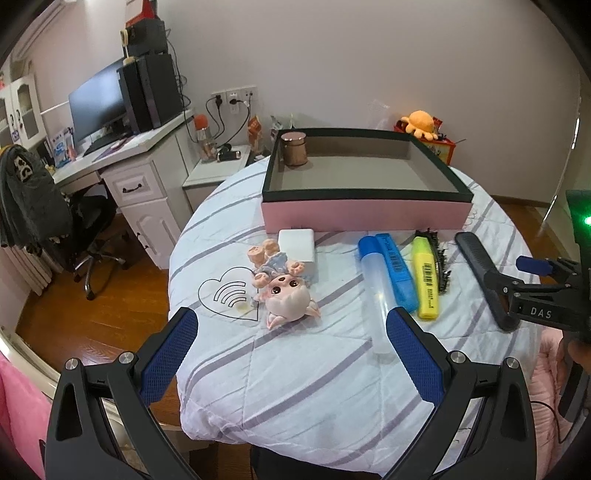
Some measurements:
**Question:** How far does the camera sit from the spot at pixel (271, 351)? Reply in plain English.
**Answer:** Looking through the camera, the spot at pixel (271, 351) is about 17.6 cm away.

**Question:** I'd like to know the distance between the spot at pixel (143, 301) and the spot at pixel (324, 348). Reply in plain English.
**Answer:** Straight-line distance, the spot at pixel (143, 301) to the spot at pixel (324, 348): 119.6 cm.

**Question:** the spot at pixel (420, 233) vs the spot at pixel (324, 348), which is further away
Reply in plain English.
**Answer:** Looking at the spot at pixel (420, 233) and the spot at pixel (324, 348), the one further back is the spot at pixel (420, 233).

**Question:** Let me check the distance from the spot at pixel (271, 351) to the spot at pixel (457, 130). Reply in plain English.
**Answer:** Measured point to point, the spot at pixel (271, 351) and the spot at pixel (457, 130) are 164.6 cm apart.

